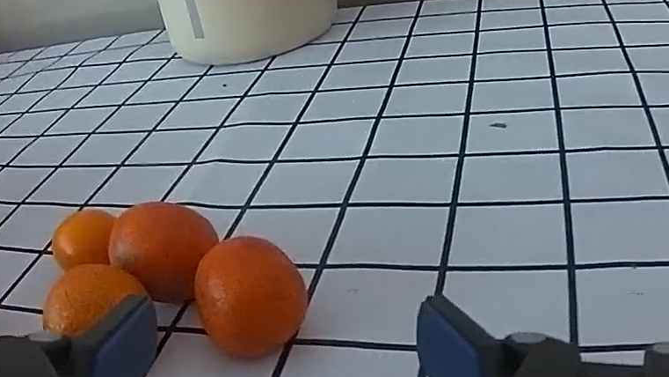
* **the orange at x=251, y=296 width estimate:** 4 cm
* **the orange at x=251, y=296 distance from lens:** 20 cm
